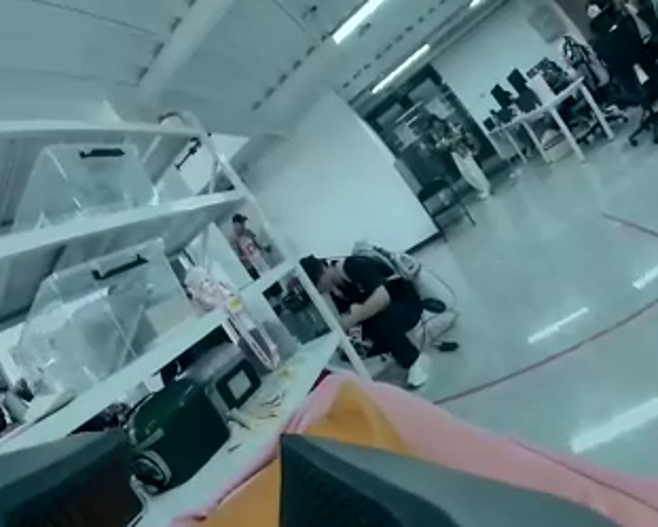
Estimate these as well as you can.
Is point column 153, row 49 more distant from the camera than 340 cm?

No

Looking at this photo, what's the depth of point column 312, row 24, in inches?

115.4 in.

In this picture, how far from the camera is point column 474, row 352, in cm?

Its depth is about 186.4 cm.

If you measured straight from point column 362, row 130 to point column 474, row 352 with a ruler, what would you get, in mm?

Approximately 3529 mm.

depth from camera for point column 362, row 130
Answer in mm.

About 4494 mm.

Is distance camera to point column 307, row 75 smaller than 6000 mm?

Yes

